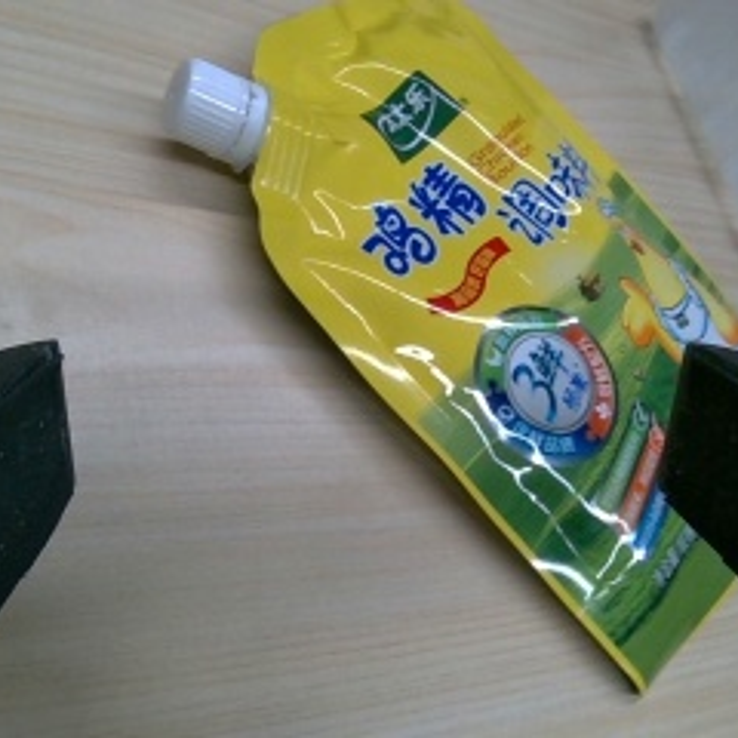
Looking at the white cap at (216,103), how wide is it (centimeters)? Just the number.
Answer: 2.5
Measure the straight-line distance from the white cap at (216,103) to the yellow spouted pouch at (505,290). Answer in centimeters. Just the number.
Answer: 8.8
